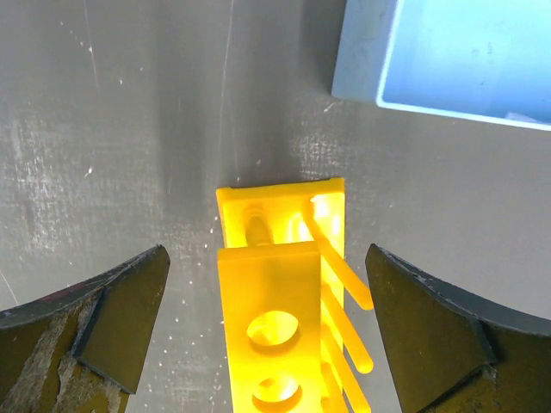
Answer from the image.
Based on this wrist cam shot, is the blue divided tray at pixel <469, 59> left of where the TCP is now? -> No.
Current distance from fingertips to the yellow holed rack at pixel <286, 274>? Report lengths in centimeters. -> Approximately 2.7 centimeters.
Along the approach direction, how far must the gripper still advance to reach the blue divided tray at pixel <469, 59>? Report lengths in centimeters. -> Approximately 11.4 centimeters.
